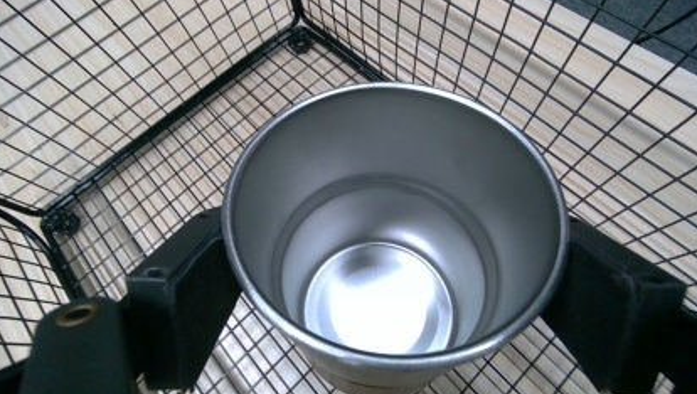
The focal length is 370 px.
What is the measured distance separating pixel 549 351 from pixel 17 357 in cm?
25.7

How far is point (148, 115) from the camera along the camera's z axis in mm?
215

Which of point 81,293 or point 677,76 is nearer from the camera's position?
point 81,293

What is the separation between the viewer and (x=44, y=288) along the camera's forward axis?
195mm

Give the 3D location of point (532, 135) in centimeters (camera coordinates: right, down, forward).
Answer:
(10.2, -3.4, 20.3)

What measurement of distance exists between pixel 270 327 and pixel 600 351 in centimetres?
14.3

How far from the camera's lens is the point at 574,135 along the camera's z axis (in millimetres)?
201

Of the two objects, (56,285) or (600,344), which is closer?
(600,344)

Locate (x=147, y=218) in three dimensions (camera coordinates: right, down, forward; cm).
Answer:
(-11.3, 1.2, 20.4)

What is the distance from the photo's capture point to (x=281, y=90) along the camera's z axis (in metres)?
0.230

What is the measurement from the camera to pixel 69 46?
265 mm

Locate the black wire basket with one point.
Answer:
[155, 103]

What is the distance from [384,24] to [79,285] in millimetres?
236

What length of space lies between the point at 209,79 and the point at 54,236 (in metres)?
0.128

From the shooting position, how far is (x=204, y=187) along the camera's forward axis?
0.208 meters

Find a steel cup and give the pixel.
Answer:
(393, 248)

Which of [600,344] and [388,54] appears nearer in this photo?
[600,344]

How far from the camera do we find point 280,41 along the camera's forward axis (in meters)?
0.239

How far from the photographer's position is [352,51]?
23.0 centimetres
